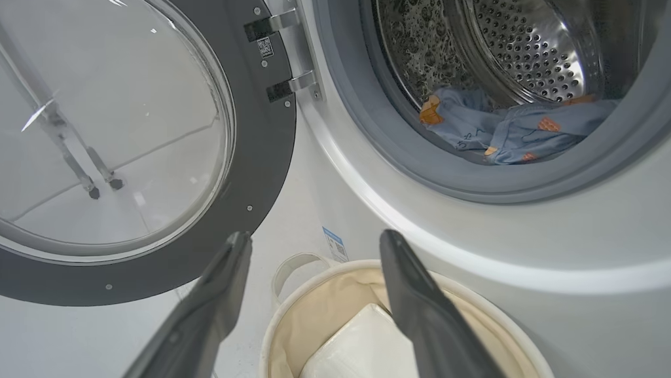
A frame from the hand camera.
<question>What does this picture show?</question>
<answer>A gripper points toward a front-loading washing machine with blue patterned fabric in its drum and a cream-lined basket below.</answer>
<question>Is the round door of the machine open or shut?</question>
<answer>The round door is open.</answer>
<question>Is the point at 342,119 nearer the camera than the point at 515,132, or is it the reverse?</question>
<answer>The point at 515,132.</answer>
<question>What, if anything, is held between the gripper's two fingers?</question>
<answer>The gripper isn't holding anything.</answer>
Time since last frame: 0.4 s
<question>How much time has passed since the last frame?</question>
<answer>0.4 s have passed since the last frame.</answer>
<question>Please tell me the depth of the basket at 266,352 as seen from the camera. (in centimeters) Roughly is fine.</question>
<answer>36 cm.</answer>
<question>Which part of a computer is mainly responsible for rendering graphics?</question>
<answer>The graphics processing unit, or GPU, is mainly responsible for rendering graphics.</answer>
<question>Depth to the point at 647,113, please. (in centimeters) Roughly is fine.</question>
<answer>19 cm.</answer>
